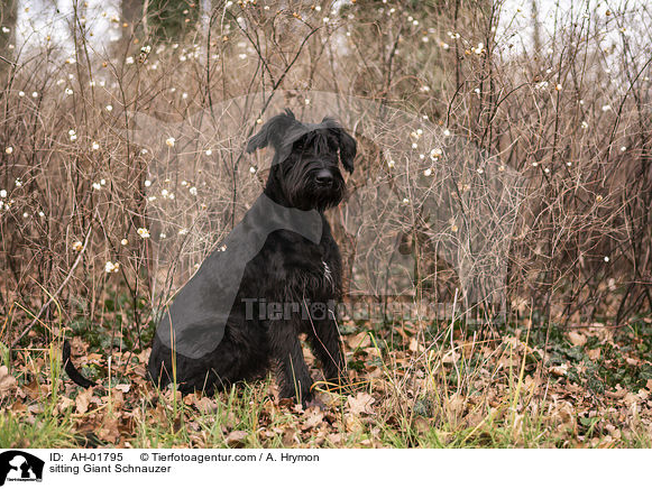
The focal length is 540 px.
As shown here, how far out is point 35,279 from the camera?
4196 mm

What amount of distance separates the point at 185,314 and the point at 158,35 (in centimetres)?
304

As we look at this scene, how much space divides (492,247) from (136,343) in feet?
9.38

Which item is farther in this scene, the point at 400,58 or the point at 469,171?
the point at 400,58

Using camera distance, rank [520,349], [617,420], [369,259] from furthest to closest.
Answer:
[369,259]
[520,349]
[617,420]

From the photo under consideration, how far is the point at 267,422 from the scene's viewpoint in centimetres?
317

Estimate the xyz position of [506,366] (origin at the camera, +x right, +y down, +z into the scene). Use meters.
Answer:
(1.23, 0.83, 3.66)

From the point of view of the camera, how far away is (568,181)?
409 centimetres

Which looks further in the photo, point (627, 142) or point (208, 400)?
point (627, 142)

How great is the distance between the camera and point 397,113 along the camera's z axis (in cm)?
448

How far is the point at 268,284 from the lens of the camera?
332 centimetres

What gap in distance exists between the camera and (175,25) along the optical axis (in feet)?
22.9

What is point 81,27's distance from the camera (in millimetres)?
3626

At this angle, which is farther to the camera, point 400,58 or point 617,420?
point 400,58

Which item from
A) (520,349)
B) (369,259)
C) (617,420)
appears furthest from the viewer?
(369,259)

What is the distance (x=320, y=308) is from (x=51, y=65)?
9.74 feet

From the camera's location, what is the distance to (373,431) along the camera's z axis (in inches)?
113

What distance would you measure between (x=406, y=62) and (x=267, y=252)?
2746mm

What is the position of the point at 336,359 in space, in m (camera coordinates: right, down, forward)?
(0.07, 0.77, 3.59)

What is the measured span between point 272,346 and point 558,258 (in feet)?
8.23

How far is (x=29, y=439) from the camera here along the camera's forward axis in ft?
8.76

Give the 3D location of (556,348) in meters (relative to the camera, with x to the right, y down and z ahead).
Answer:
(1.78, 0.80, 4.17)

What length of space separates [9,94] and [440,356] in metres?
3.84
